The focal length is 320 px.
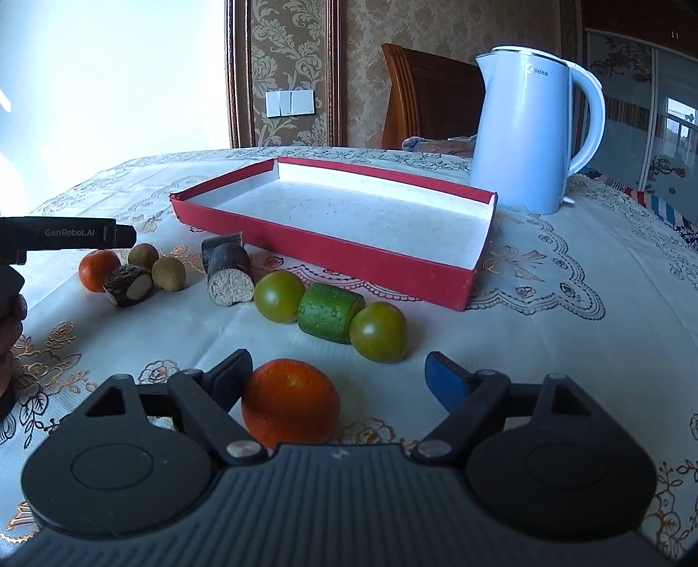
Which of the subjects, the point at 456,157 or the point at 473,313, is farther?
the point at 456,157

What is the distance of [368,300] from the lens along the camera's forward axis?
0.761ft

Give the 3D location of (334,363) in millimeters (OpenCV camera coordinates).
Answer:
(-3, 50, 180)

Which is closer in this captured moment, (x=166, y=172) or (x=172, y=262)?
(x=172, y=262)

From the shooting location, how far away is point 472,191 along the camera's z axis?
13.60 inches

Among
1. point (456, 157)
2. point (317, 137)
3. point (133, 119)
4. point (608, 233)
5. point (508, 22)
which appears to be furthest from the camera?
point (508, 22)

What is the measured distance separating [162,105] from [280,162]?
2.351 feet

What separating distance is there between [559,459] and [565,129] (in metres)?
0.466

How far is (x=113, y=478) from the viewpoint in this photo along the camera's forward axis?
0.128 feet

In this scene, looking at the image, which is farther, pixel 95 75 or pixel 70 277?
pixel 95 75

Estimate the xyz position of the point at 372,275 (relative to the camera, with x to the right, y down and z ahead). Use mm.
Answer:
(25, 0, 241)

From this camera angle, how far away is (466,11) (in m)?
1.183

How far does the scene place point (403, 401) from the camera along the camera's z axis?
0.156 meters

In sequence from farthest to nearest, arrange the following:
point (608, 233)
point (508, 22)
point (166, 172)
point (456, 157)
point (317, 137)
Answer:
point (508, 22) > point (317, 137) > point (456, 157) > point (166, 172) > point (608, 233)

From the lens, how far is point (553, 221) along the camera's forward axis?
36.3 cm

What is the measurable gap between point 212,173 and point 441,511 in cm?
60.5

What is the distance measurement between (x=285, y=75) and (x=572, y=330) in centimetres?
109.1

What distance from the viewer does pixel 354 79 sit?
3.669 ft

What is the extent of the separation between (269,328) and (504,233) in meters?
0.268

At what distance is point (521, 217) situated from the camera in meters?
0.368

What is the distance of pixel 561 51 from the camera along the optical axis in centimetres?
170.3

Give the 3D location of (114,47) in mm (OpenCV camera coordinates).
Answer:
(-719, -735, 655)

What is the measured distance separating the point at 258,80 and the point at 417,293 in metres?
0.985
